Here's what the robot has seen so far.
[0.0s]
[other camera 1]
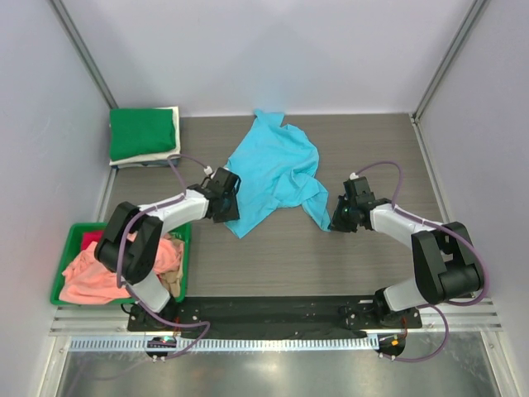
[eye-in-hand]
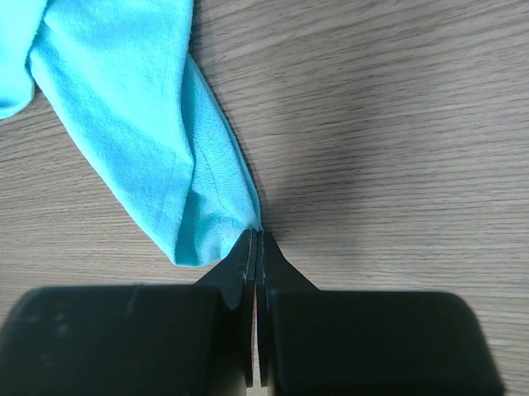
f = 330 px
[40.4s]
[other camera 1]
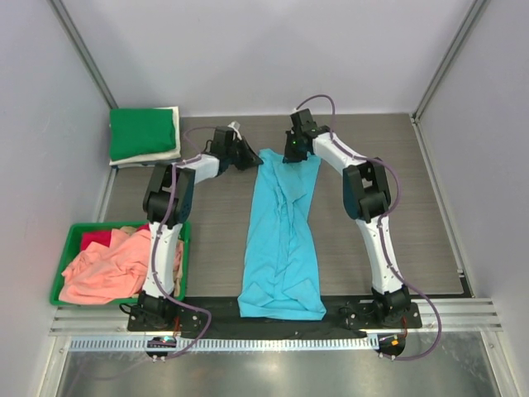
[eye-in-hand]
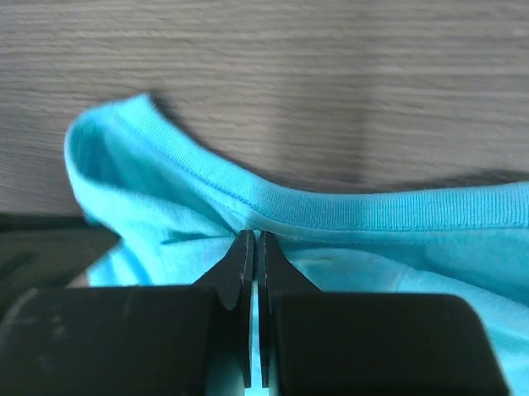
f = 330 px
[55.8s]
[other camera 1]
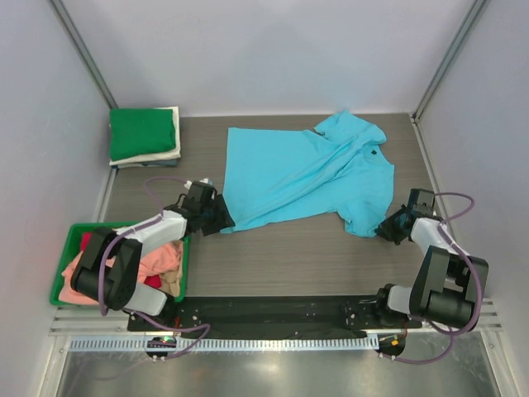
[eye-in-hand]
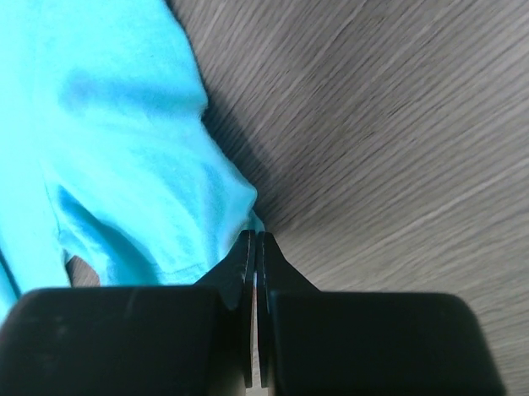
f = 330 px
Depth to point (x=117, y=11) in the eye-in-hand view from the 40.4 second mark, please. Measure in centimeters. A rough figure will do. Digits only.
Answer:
14
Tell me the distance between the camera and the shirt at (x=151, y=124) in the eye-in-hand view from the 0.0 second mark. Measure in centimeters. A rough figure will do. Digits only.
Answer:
14
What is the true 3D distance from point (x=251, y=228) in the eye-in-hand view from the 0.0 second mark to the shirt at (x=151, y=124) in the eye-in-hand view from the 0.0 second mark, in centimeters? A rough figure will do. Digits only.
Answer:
6
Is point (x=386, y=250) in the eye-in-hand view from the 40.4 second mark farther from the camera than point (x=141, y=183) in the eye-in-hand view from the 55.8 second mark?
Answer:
no
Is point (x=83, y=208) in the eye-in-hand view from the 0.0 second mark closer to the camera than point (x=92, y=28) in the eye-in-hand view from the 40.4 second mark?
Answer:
no
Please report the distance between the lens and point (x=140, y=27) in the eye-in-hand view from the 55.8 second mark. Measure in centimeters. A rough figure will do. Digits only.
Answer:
12
